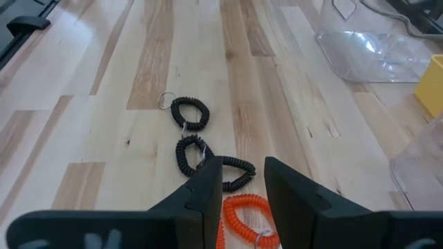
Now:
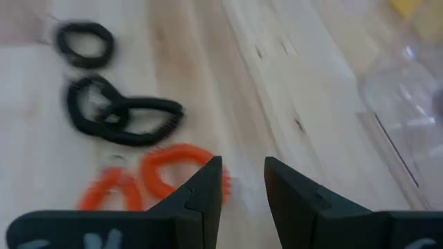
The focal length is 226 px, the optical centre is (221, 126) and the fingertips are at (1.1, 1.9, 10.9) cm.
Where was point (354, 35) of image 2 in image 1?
[388, 126]
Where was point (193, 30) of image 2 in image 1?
[262, 110]
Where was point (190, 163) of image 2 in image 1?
[257, 209]
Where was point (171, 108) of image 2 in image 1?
[245, 166]
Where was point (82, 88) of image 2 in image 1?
[187, 144]
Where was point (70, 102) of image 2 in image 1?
[177, 153]
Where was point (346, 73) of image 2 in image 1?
[380, 157]
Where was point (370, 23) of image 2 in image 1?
[401, 116]
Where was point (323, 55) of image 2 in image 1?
[361, 140]
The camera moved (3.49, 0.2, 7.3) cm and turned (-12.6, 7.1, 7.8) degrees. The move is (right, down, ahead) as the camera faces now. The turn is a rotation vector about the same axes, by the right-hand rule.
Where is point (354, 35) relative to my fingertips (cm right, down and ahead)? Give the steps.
Same point in image 1: (388, 126)
Lens distortion: small, but the shift is too small to rely on once the turn is undone
Estimated depth ≈ 22.5 cm
Right of the camera ≈ 13.4 cm
Down from the camera ≈ -9.1 cm
From the fingertips = (right, down, depth) − fingertips = (13.4, -9.1, 22.5) − (1.1, 1.9, 10.9) = (12.3, -11.0, 11.6) cm
If I closed now, would that point be between the fingertips? no
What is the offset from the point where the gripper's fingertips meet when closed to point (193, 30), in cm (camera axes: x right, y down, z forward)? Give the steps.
Same point in image 1: (262, 110)
Lens distortion: small
Without the rotation = (262, 110) rotated by (12.6, -7.1, -7.8) degrees = (229, 55)
Parallax in x = 229 − 193 = 36 px
Pixels from centre = 229 − 221 = 8 px
Depth = (focal length × move right − pixels from centre × move ahead) ÷ parallax = (226 × 3.49 − 8 × 7.3) ÷ 36 = (788.74 − 58.4) ÷ 36 = 730.34 ÷ 36 = 20.3 cm
Right of the camera = (x − centre x) × depth ÷ focal length = (193 − 221) × 20.3 ÷ 226 = -2.5 cm
Down from the camera = (y − centre y) × depth ÷ focal length = (30 − 126) × 20.3 ÷ 226 = -8.6 cm
From the fingertips = (right, down, depth) − fingertips = (-2.5, -8.6, 20.3) − (1.1, 1.9, 10.9) = (-3.6, -10.5, 9.4) cm
If I closed now, would that point be between the fingertips? no
